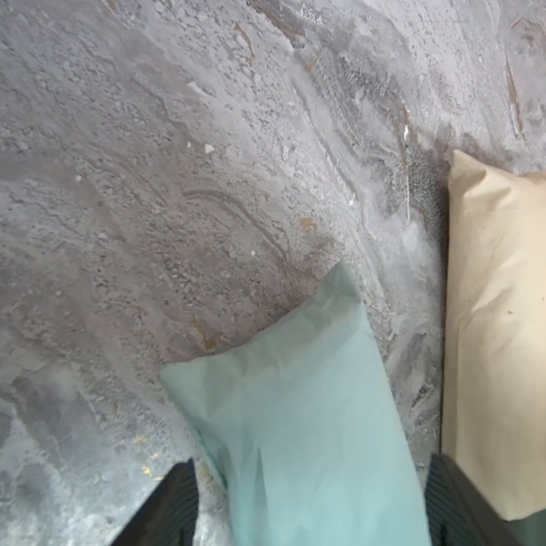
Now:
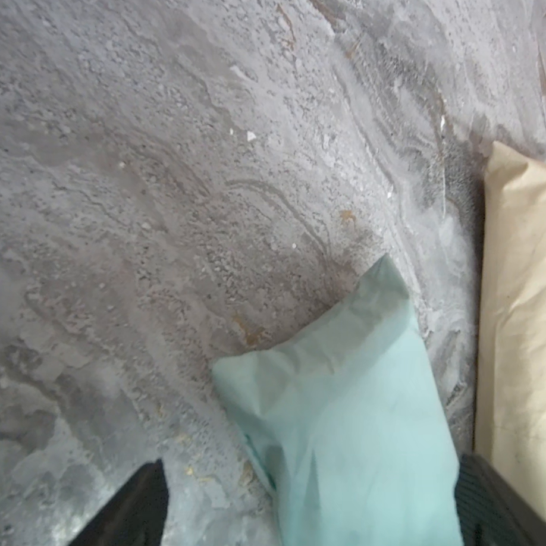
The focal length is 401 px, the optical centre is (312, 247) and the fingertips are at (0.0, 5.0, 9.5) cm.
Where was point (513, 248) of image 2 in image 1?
[473, 253]
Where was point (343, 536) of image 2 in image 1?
[291, 532]
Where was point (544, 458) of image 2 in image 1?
[503, 457]
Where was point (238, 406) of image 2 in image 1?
[186, 408]
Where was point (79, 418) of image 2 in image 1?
[36, 419]
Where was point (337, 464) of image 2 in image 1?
[283, 463]
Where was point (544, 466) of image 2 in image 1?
[503, 465]
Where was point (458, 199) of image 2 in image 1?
[422, 206]
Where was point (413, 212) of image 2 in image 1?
[376, 218]
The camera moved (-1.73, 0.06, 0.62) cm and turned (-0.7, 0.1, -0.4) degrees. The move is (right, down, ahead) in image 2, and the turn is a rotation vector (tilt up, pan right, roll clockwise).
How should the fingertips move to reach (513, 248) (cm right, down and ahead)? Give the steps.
Match in image 1: (473, 253)
Lens distortion: small
Corrected for the turn = (473, 253) rotated by (0.7, -0.1, 0.4) degrees = (472, 249)
Parallax in x = 472 - 513 = -41 px
Pixels from centre = 472 - 312 = 160 px
Depth = (focal length × move right - pixels from centre × move ahead) / parallax = (401 × (-1.73) - 160 × 0.62) / (-41) = (-693.73 - 99.2) / (-41) = -792.93 / (-41) = 19.3 cm
Right of the camera = (x - centre x) × depth / focal length = (513 - 312) × 19.3 / 401 = 9.7 cm
Down from the camera = (y - centre y) × depth / focal length = (248 - 247) × 19.3 / 401 = 0.0 cm
From the fingertips = (right, down, depth) - fingertips = (9.7, 0.0, 19.3) - (0.0, 5.0, 9.5) = (9.7, -5.0, 9.8) cm
Would the fingertips close on that exact spot? no
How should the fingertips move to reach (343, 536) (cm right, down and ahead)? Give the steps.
Match in image 1: (291, 532)
Lens distortion: small
Corrected for the turn = (291, 532) rotated by (0.7, -0.1, 0.4) degrees = (289, 525)
Parallax in x = 289 - 343 = -54 px
Pixels from centre = 289 - 312 = -23 px
Depth = (focal length × move right - pixels from centre × move ahead) / parallax = (401 × (-1.73) - (-23) × 0.62) / (-54) = (-693.73 - (-14.26)) / (-54) = -679.47 / (-54) = 12.6 cm
Right of the camera ≈ 1.0 cm
Down from the camera ≈ 8.5 cm
From the fingertips = (right, down, depth) - fingertips = (1.0, 8.5, 12.6) - (0.0, 5.0, 9.5) = (1.0, 3.5, 3.1) cm
Would the fingertips close on that exact spot? no
